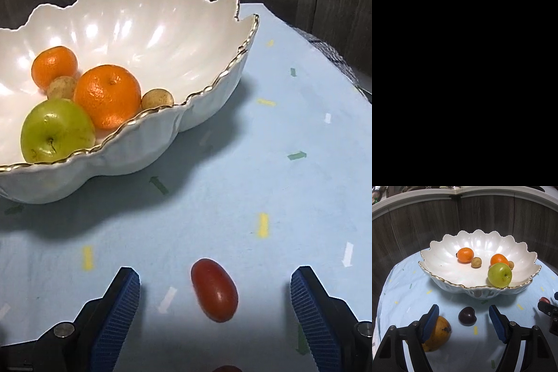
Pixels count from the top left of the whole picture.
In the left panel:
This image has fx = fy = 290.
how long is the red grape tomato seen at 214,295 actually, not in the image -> About 3.1 centimetres, I think.
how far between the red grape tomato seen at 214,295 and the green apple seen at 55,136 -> Best guess: 11.7 centimetres.
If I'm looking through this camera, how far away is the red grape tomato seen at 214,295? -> It's roughly 12.2 centimetres from the lens.
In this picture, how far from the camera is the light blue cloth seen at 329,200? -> Roughly 16.4 centimetres.
